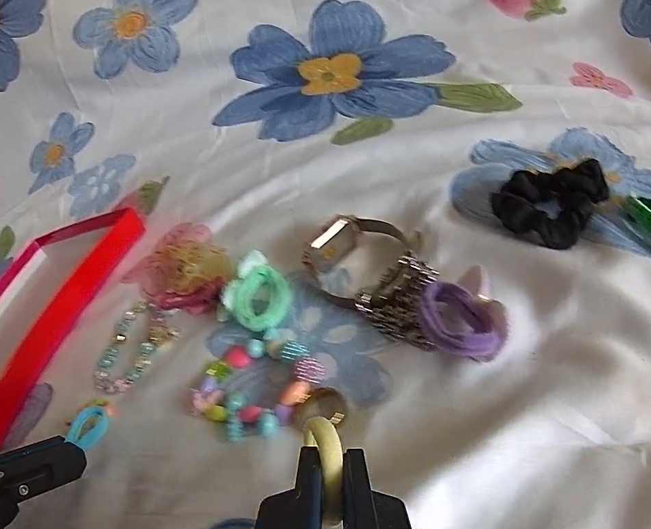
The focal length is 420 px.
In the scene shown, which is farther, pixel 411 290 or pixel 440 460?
pixel 411 290

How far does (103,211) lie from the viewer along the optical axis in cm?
45.8

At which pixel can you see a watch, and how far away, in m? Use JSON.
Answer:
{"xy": [351, 248], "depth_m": 0.248}

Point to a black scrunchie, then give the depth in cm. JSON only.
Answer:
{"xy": [547, 204], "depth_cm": 21.7}

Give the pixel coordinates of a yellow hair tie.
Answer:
[326,444]

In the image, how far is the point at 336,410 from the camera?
0.171 meters

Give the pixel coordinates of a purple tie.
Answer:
(459, 312)

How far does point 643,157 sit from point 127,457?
411 millimetres

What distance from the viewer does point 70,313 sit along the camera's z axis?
0.288 m

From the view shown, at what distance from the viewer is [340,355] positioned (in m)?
0.197

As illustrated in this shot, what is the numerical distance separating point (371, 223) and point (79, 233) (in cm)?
33.7

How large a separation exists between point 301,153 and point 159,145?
23.3 centimetres

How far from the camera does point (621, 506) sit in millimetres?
100

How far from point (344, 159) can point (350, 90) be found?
16.7cm

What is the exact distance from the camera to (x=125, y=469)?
0.169m

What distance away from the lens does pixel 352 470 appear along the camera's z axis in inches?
3.77

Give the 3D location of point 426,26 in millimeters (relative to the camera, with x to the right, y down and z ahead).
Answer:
(126, -316, 475)

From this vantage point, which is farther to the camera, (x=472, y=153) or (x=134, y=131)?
(x=134, y=131)

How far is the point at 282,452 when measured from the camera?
16.2 cm

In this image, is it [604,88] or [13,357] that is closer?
[13,357]

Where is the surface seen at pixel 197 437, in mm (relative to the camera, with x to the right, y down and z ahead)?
(-60, 78, 177)
